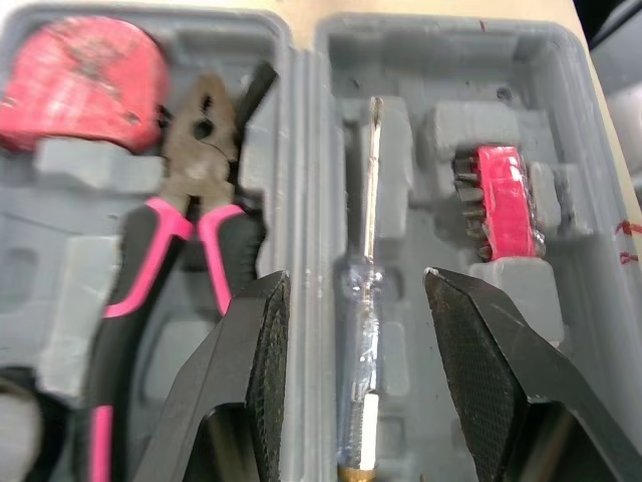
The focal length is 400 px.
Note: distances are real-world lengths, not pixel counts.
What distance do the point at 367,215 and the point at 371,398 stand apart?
59 mm

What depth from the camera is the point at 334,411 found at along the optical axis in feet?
0.367

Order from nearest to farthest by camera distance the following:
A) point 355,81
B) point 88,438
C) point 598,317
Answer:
point 88,438 < point 598,317 < point 355,81

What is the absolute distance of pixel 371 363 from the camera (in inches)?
4.75

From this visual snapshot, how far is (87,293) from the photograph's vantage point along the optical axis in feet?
0.405

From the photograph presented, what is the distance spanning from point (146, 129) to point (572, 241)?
162 millimetres

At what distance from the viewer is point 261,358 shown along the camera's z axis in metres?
0.066

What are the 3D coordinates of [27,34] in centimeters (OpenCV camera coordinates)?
(-11.7, -8.2, 15.6)

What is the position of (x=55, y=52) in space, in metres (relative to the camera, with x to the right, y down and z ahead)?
(-0.102, -0.072, 0.149)

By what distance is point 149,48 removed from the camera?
0.502 ft

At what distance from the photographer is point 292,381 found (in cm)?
11.3

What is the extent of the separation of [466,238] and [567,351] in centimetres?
5.2

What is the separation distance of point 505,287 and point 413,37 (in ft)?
0.361

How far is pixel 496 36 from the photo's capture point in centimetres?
16.5

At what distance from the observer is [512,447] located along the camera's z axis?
2.38 inches

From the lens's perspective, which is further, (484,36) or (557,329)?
(484,36)

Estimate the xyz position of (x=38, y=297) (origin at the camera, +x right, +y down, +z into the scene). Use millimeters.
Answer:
(-94, 19, 130)

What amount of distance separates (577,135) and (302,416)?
0.484ft

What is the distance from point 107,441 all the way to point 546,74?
0.212 meters

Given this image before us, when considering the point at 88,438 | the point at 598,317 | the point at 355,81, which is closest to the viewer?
the point at 88,438

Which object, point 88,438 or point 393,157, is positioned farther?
point 393,157

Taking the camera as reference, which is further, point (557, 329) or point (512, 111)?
point (512, 111)

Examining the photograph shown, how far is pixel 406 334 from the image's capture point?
0.128 m
